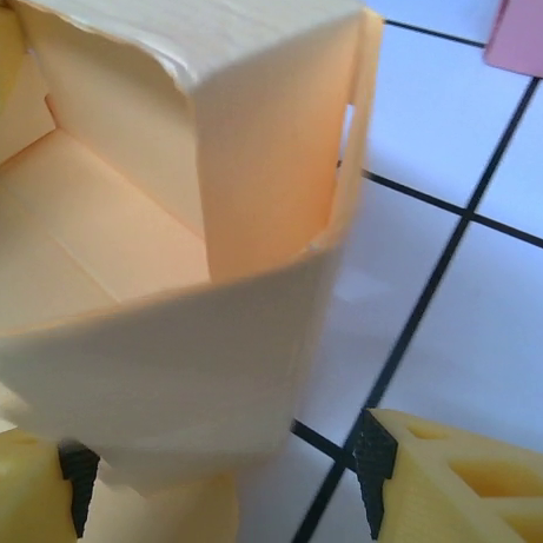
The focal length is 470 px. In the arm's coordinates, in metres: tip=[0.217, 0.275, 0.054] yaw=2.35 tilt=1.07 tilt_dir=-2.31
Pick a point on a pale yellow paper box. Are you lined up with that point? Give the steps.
Pale yellow paper box: at (192, 272)
Spot straight below the gripper: (240, 474)
Gap right in the picture ≈ -0.015 m
Gap up in the picture ≈ 0.068 m
Picture right, in the arm's axes = (cos(yaw), sin(yaw)) = (cos(2.35), sin(2.35)) = (-0.703, 0.711)
Picture up, in the arm's axes = (-sin(yaw), cos(yaw)) = (-0.711, -0.703)
Move = gap right × picture right + gap up × picture up = -0.015 × (-0.703, 0.711) + 0.068 × (-0.711, -0.703) = (-0.038, -0.058) m
New position = tip + move = (0.217, 0.275) + (-0.038, -0.058) = (0.179, 0.217) m
Distance to move = √((-0.038)² + (-0.058)²) = 0.069 m
Lined up (within 0.02 m)? 0.069 ≥ 0.02, so no
